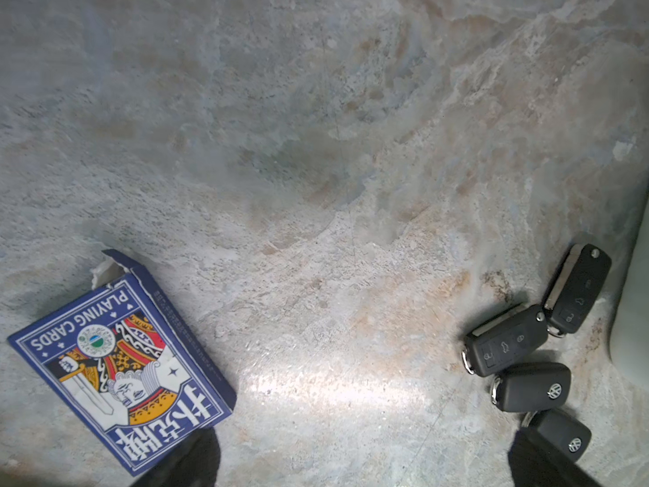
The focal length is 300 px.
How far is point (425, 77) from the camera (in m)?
0.18
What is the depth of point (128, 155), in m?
0.15
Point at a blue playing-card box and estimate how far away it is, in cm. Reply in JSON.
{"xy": [116, 352], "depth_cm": 14.6}
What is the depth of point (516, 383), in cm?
22.0
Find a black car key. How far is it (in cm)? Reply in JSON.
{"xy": [513, 334], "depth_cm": 21.0}
